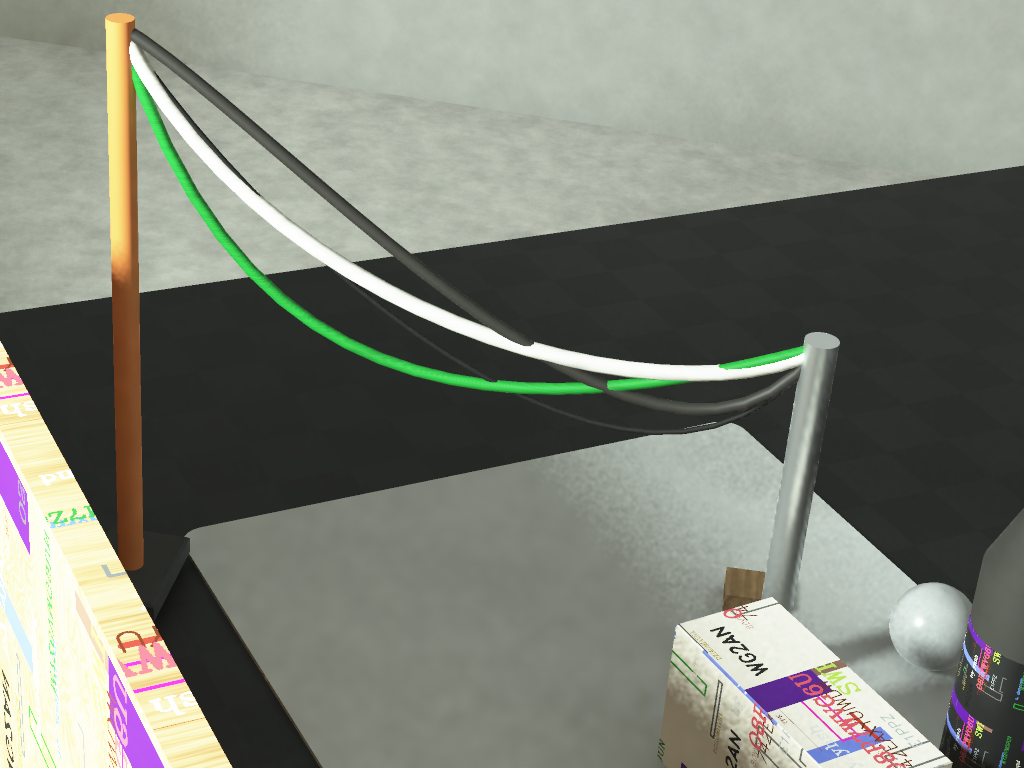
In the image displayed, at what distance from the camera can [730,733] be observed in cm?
114.2

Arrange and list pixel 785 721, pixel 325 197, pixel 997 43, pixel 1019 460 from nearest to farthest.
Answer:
pixel 785 721 → pixel 325 197 → pixel 1019 460 → pixel 997 43

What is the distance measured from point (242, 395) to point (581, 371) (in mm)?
432

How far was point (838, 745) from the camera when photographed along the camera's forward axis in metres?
1.087

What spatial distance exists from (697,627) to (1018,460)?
0.493 meters

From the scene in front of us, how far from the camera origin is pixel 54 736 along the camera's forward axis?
915 mm

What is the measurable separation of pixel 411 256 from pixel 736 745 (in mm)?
337

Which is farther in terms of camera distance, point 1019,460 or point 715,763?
point 1019,460

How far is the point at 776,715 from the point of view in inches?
43.50

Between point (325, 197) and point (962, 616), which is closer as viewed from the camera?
point (325, 197)

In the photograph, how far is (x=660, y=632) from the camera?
1331 millimetres

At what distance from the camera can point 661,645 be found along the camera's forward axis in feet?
4.327

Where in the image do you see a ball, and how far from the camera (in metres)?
[930,625], 1.284 metres

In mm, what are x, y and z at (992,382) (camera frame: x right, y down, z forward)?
(396, -1, 1673)

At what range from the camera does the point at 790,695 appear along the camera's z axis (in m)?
1.121

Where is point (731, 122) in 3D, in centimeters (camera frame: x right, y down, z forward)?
(45.7, -54.5, 423.2)

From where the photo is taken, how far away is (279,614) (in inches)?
51.83

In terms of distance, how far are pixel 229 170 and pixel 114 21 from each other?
10.6cm
